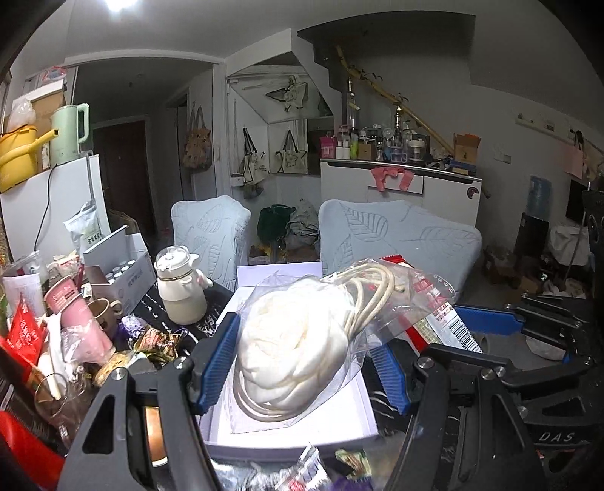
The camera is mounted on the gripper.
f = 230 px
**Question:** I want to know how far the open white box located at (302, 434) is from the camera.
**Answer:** It's 21.2 centimeters away.

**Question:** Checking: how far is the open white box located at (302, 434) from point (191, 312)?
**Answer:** Close to 33.2 centimeters.

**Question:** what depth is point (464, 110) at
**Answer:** I'd say 126.2 centimeters.

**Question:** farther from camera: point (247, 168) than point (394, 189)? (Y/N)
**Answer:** Y.

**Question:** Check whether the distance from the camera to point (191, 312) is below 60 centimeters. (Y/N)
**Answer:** Y.

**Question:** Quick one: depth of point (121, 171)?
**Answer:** Close to 254.2 centimeters.

